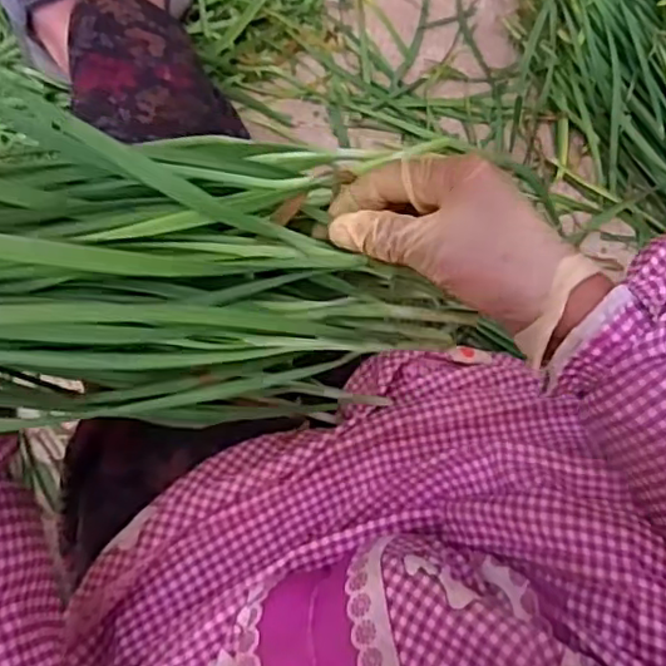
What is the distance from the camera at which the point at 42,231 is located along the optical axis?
31.1 centimetres

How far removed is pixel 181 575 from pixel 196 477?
0.052 meters

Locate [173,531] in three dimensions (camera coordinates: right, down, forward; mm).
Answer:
(-83, 106, 425)

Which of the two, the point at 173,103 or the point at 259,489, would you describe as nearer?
the point at 259,489

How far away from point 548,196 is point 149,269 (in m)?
0.468

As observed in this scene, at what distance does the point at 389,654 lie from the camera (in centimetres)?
32.5

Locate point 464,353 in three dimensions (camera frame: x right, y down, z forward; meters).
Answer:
(0.094, 0.012, 0.495)

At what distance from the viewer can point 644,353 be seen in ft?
0.928

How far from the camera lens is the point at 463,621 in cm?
31.0

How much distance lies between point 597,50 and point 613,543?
492 millimetres

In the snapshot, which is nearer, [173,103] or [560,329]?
[560,329]

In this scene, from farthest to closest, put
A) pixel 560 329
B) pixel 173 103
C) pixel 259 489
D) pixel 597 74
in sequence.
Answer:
1. pixel 597 74
2. pixel 173 103
3. pixel 259 489
4. pixel 560 329

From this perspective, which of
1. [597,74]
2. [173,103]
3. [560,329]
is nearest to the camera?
[560,329]

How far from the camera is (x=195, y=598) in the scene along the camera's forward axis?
1.404 feet

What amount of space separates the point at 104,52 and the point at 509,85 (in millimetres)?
377

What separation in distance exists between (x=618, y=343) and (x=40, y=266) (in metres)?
0.238

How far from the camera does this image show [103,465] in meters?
0.465

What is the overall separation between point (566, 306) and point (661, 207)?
425 mm

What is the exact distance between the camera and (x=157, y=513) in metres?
0.429

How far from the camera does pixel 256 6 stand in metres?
0.721

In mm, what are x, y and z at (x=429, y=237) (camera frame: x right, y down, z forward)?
(45, -44, 315)

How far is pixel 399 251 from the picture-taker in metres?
0.329
